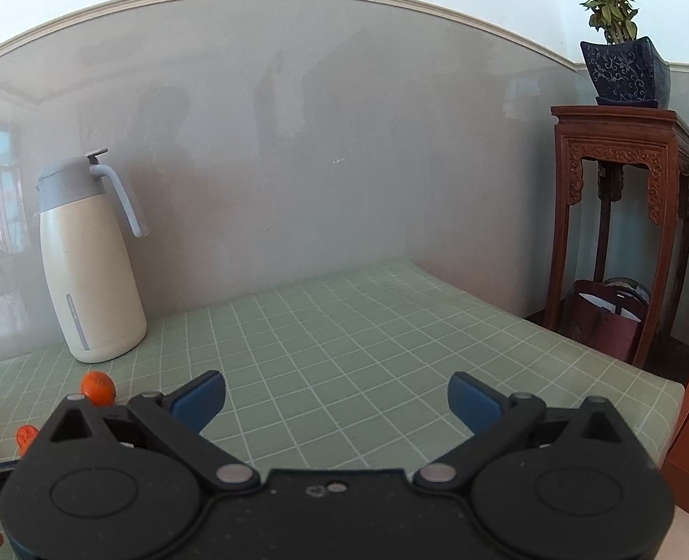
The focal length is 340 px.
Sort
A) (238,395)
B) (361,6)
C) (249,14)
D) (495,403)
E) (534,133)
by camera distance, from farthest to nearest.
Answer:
1. (534,133)
2. (361,6)
3. (249,14)
4. (238,395)
5. (495,403)

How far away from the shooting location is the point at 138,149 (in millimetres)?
427

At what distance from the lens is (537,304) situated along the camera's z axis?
922mm

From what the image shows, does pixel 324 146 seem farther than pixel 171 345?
Yes

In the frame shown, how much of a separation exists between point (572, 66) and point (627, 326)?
84.3 centimetres

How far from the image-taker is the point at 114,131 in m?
0.40

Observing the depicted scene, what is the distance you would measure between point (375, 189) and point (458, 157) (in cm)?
22.0

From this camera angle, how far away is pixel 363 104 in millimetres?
559

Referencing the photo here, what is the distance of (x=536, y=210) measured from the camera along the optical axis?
82.5 centimetres

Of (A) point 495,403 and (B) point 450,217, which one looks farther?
(B) point 450,217

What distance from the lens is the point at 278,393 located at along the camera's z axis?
0.998 feet

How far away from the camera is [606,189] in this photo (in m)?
0.73

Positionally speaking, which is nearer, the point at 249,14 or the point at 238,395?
the point at 238,395

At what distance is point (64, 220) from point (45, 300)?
208 millimetres

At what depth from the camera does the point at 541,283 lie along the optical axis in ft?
2.97

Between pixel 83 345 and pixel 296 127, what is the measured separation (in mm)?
457

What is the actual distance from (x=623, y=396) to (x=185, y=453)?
0.33 m

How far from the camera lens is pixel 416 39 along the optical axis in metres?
0.56

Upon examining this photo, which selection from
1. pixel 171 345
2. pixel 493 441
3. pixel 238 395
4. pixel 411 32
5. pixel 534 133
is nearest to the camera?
pixel 493 441

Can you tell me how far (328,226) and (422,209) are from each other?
20.3 cm

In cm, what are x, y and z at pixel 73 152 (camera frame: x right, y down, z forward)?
(-41.3, -20.2, 37.9)

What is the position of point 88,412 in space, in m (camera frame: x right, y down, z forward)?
(-0.065, 0.033, 0.065)

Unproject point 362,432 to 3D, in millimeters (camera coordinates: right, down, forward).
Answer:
(14, 118, 247)
